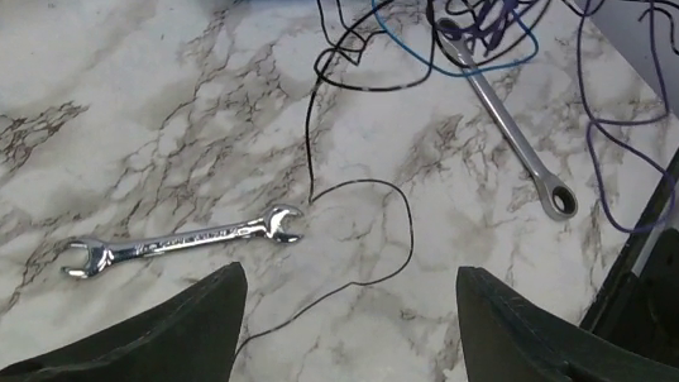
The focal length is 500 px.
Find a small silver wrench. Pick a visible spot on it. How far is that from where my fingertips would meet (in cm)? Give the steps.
Where the fingertips would meet: at (353, 281), depth ≈ 14.9 cm
Small silver wrench: at (103, 253), depth ≈ 29.3 cm
Ahead = object depth - fingertip depth = 29.3 - 14.9 = 14.4 cm
Right of the fingertips ≈ -15.5 cm
Down from the fingertips ≈ 0.2 cm
Total distance = √(ahead² + right² + down²) = √(14.4² + (-15.5)² + 0.2²) = 21.2 cm
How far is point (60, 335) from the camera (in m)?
0.272
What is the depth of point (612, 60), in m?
0.614
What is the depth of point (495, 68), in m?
0.511
